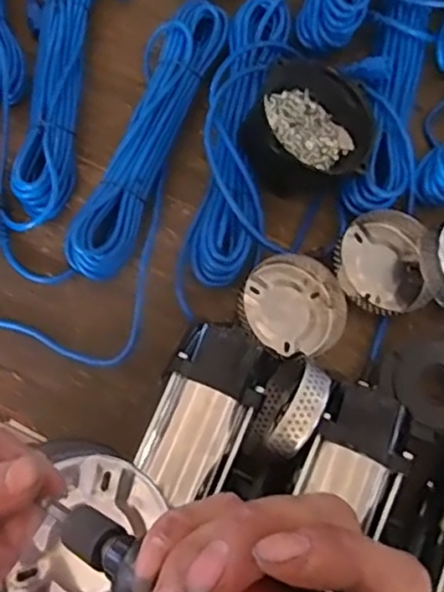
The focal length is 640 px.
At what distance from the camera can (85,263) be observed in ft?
2.143

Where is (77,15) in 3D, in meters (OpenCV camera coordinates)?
(-0.174, -0.336, 0.758)

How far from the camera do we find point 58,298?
0.677 meters

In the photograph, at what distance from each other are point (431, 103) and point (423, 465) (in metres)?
0.419

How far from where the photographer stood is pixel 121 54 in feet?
2.692

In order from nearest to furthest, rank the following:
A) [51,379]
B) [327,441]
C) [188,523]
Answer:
[188,523], [327,441], [51,379]

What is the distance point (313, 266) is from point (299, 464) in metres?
0.224

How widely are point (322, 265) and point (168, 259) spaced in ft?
0.535

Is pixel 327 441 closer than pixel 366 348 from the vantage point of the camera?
Yes

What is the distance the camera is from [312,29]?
0.761 meters

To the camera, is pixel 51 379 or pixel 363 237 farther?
pixel 363 237

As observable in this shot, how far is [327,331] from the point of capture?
0.687 meters

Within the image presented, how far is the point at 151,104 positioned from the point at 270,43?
0.162 metres

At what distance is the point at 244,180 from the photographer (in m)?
0.695

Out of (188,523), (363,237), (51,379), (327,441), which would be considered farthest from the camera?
(363,237)

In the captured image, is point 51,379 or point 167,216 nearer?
point 51,379

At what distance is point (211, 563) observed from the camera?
0.580 ft

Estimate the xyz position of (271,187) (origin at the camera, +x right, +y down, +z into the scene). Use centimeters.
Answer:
(5.4, -12.2, 73.1)

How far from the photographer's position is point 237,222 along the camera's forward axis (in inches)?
26.54

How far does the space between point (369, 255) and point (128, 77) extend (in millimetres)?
378

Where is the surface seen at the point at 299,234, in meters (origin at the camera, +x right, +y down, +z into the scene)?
(0.085, -0.069, 0.736)

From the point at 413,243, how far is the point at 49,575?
49.5cm

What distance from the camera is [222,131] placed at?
70.3 cm
